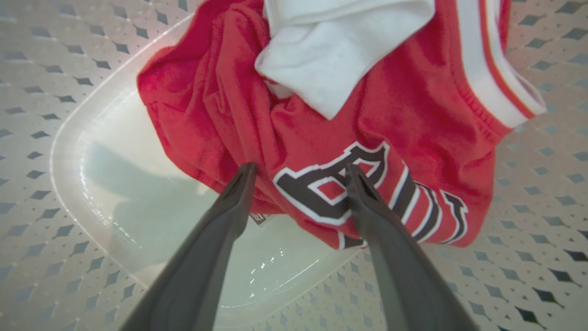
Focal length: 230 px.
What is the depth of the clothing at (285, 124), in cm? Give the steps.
Real size ≈ 18.5 cm
Opposite edges: (154, 124), (519, 124)
Size in pixels = 519 − 154 = 365 px
Distance = focal length × real size / size in pixels = 230 × 18.5 / 365 = 11.7 cm
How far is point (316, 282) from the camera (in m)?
0.171
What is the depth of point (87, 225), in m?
0.121
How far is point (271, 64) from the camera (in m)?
0.102
